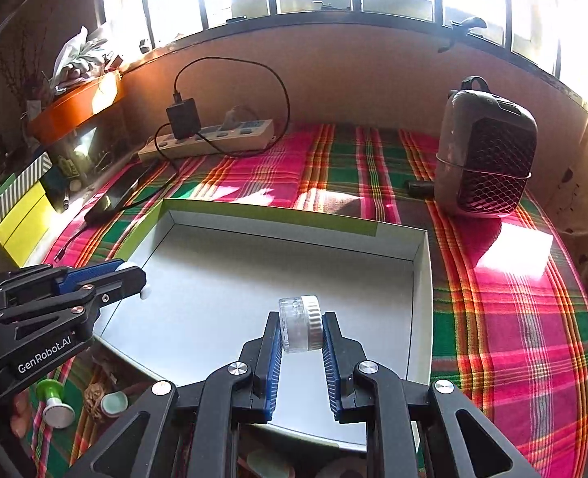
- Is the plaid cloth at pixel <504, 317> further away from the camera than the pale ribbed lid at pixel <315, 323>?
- yep
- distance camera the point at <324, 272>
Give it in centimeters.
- Depth: 19 cm.
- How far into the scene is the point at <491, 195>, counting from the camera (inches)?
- Around 7 in.
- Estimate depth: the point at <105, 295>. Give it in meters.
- It's 0.11 m away.
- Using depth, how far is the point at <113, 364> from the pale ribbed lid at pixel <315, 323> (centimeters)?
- roughly 16 cm
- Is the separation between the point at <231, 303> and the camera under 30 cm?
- yep
